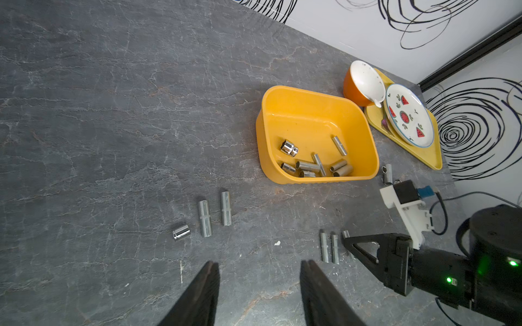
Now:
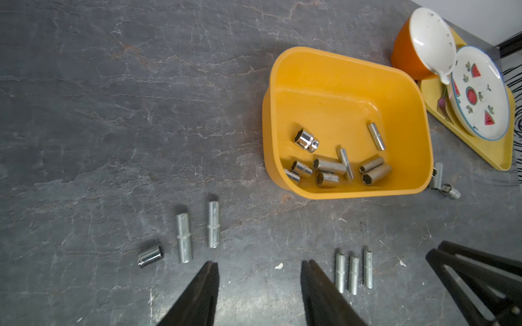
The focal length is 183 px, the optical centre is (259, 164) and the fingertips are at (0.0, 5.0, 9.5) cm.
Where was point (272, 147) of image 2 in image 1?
[268, 151]
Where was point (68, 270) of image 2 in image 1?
[119, 246]
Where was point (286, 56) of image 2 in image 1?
[270, 91]
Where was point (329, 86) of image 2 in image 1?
[301, 111]
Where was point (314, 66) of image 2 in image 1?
[289, 98]
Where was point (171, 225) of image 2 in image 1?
[195, 211]
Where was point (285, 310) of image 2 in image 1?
[285, 279]
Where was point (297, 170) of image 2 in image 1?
[284, 169]
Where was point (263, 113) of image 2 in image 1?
[257, 130]
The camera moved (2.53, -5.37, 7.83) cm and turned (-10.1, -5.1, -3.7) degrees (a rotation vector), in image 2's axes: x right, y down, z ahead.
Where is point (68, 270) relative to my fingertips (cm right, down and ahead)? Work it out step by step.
In image 1: (119, 246)
Lens distortion: small
Corrected for the turn = (119, 246) rotated by (10.1, 5.1, 3.7) degrees = (146, 199)
Parallax in x = 146 - 68 = 78 px
Pixels from centre = 146 - 259 = -113 px
Depth = (focal length · move right - pixels from centre · move ahead) / parallax = (183 · 2.53 - (-113) · 7.83) / 78 = (462.99 - (-884.79)) / 78 = 1347.78 / 78 = 17.3 cm
Right of the camera ≈ -18.1 cm
Down from the camera ≈ 9.5 cm
From the fingertips = (right, down, depth) - fingertips = (-18.1, 9.5, 17.3) - (0.0, 5.0, 9.5) = (-18.1, 4.5, 7.8) cm
Between the fingers? no
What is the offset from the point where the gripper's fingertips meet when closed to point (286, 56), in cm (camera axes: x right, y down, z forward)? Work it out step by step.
In image 1: (270, 91)
Lens distortion: small
Corrected for the turn = (270, 91) rotated by (10.1, 5.1, 3.7) degrees = (295, 51)
Parallax in x = 295 - 286 = 9 px, too small to triangulate
Estimated depth ≈ 20.2 cm
Right of the camera ≈ 3.0 cm
Down from the camera ≈ -11.3 cm
From the fingertips = (right, down, depth) - fingertips = (3.0, -11.3, 20.2) - (0.0, 5.0, 9.5) = (3.0, -16.3, 10.7) cm
Between the fingers? no
